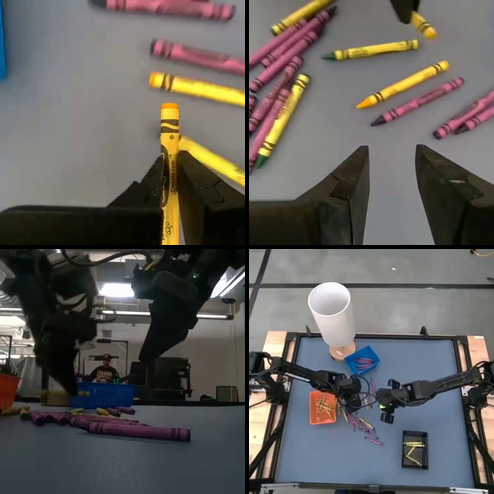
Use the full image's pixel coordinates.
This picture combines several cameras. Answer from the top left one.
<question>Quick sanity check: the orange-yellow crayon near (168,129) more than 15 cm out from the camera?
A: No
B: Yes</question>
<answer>A</answer>
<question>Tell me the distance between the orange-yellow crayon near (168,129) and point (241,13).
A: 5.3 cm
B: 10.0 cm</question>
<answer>B</answer>
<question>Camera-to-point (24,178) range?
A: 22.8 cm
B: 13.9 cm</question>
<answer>B</answer>
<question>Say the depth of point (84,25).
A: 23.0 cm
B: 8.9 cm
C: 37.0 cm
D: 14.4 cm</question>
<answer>D</answer>
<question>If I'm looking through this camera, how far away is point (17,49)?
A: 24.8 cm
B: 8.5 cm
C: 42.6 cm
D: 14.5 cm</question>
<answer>D</answer>
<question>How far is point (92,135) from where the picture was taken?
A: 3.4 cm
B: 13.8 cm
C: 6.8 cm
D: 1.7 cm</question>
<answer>B</answer>
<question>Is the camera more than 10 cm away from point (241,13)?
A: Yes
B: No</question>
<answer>A</answer>
